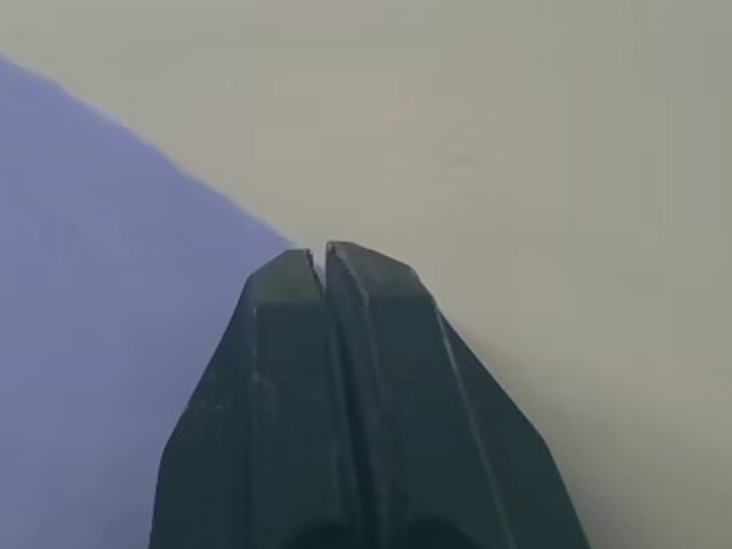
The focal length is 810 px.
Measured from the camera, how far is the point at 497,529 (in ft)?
0.202

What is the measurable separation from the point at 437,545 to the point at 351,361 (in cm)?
1.7

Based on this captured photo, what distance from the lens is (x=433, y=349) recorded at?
0.072 metres

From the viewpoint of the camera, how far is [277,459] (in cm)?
6.3

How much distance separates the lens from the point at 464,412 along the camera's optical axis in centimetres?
6.8

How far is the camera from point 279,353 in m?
0.070

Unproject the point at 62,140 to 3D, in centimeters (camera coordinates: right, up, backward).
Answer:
(-4.5, 2.0, -11.4)

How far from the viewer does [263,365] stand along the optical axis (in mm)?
68

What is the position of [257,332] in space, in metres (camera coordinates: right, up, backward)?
(-0.010, -0.005, -0.071)

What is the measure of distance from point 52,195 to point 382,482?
0.231 ft

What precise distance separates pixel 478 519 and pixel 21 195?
7.9 centimetres

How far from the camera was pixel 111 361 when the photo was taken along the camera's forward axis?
9.6 cm

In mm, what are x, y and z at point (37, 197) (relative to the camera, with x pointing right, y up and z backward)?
(-47, 11, -109)

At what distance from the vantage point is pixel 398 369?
0.227 feet

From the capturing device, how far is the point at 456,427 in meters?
0.066

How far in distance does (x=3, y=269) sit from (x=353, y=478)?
0.060m

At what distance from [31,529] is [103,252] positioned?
1.44 inches

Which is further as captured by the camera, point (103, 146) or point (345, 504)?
point (103, 146)
